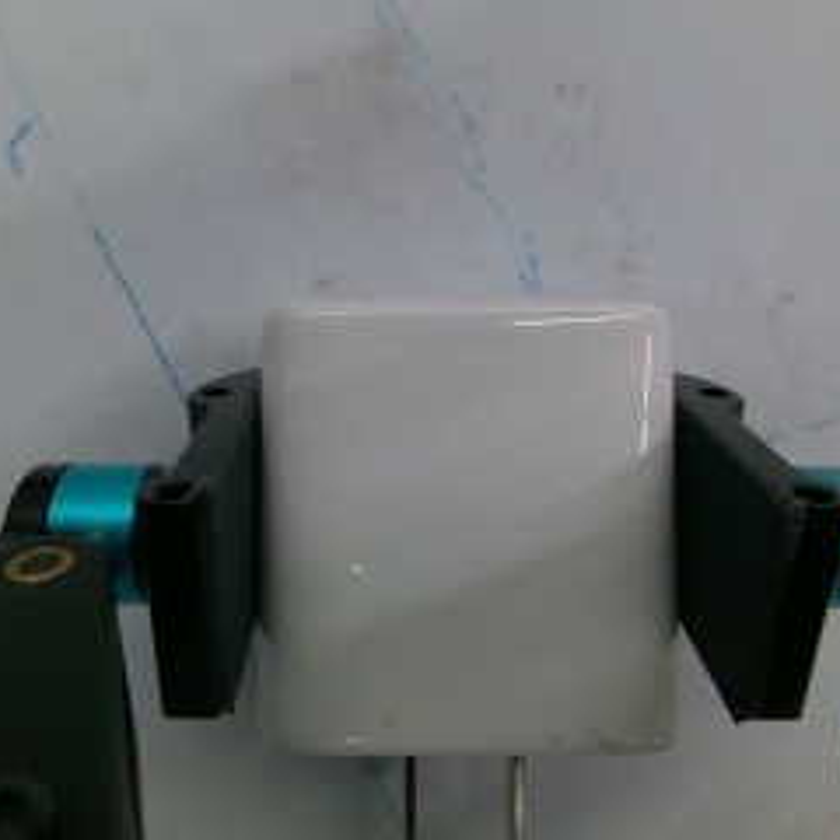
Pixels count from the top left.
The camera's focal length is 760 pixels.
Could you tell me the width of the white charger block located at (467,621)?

4cm

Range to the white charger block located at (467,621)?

8cm

